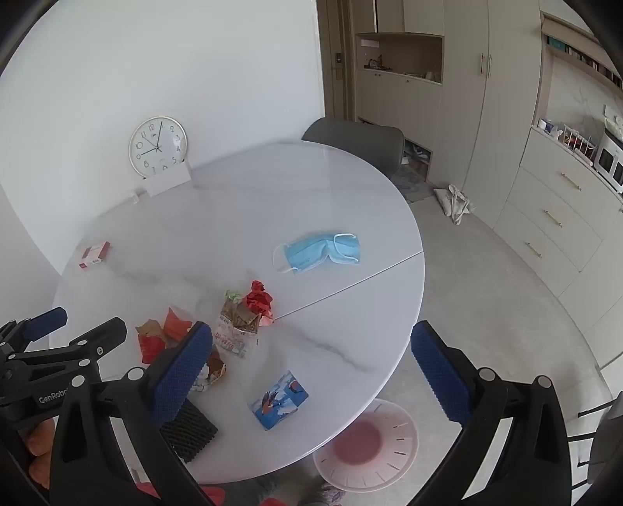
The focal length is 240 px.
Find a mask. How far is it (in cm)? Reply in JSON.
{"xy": [319, 251], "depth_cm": 49.3}
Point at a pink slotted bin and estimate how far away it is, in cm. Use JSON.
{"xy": [366, 444], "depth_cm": 56.2}
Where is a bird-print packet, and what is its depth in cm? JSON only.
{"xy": [278, 399], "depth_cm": 29.6}
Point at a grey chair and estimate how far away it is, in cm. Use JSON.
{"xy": [354, 144], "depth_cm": 88.5}
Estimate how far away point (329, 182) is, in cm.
71.1
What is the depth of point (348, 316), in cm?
41.4
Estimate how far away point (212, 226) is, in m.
0.615
